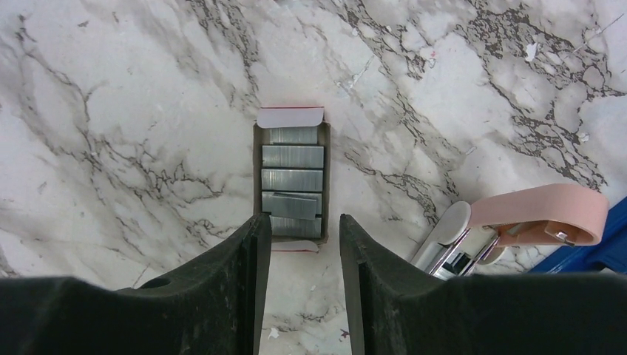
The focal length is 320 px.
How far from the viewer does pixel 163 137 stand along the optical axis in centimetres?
18.8

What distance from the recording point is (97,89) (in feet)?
0.60

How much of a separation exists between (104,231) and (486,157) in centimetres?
23.7

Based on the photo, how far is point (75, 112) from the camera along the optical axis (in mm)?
188

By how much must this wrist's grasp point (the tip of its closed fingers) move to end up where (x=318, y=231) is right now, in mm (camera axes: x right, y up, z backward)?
(7, -11, -32)

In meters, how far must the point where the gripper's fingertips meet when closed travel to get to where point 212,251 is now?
0.06

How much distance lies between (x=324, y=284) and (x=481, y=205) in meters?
0.10

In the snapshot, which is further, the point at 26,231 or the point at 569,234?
the point at 26,231

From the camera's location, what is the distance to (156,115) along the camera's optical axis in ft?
0.61

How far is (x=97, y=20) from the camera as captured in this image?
17.6 centimetres

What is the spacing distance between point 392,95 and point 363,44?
31 mm

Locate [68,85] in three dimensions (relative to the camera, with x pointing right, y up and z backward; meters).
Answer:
(-0.144, 0.055, -0.185)

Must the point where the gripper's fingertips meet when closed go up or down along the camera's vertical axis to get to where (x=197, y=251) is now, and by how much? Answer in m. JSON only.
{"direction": "down", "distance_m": 0.027}

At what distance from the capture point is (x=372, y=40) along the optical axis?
168mm

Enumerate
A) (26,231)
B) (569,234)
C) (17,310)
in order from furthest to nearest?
(26,231) > (569,234) > (17,310)

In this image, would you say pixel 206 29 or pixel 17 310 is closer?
pixel 17 310

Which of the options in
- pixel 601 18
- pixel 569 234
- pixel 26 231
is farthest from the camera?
pixel 26 231

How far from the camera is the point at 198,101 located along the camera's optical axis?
0.18 meters

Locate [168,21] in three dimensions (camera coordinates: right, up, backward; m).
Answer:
(-0.080, 0.086, -0.173)

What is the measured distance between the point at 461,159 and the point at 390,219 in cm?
5.2

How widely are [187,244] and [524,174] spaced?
204 mm

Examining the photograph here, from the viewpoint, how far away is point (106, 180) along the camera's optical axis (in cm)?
19.6

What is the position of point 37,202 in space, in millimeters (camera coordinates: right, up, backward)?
(-178, -15, -203)

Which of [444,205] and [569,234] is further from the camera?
[444,205]

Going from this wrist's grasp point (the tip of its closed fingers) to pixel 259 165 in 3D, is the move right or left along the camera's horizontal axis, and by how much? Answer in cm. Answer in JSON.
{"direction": "left", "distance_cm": 2.6}

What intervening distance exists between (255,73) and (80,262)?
0.17 meters

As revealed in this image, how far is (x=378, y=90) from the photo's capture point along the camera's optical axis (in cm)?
17.4
